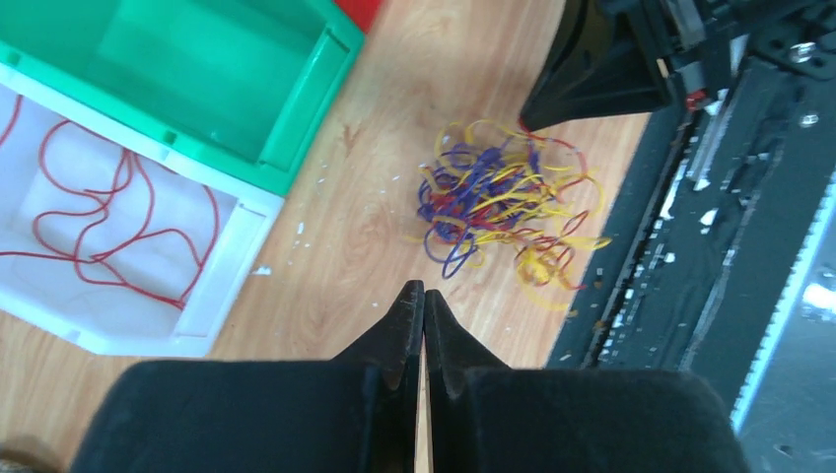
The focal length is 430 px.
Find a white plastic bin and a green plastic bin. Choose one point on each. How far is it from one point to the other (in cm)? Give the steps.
White plastic bin: pixel (117, 322), depth ≈ 25.0 cm
Green plastic bin: pixel (216, 73), depth ≈ 30.3 cm
Offset across the image ≈ 17.2 cm
Depth offset = 30.3 − 25.0 = 5.3 cm
Straight-line distance = √(offset across the image² + depth offset²) = √(17.2² + 5.3²) = 18.0 cm
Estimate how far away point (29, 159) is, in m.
0.285
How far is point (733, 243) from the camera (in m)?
0.330
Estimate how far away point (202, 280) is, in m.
0.266
